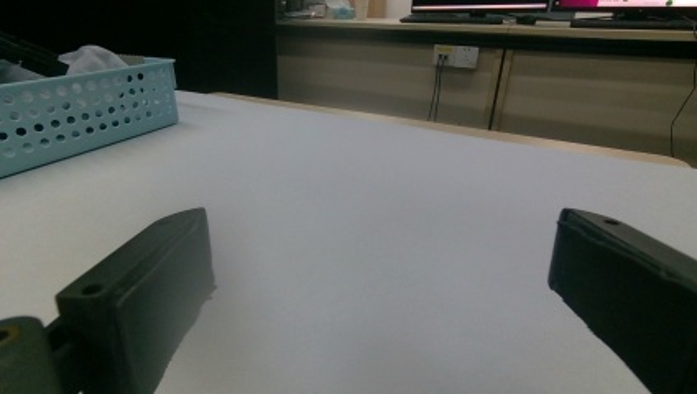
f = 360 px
1. Say how far the cloth near (x=92, y=56) is from the white tabletop near (x=370, y=204).
445 mm
2. How far does the white tabletop near (x=370, y=204) lie from the point of view of this shot?
299 mm
3. Depth reading at the basket near (x=84, y=102)?
382 mm
4. Determine whether the cloth near (x=92, y=56) is located at a distance greater than 1000 mm from the camera. Yes or no?
no
5. ok so point (x=357, y=339) and point (x=392, y=48), which one is further away from the camera in this shot
point (x=392, y=48)
6. Point (x=497, y=105) — depth?
1437 mm
7. how about point (x=130, y=186), is it farther than 200 mm from the camera
Yes or no?
yes
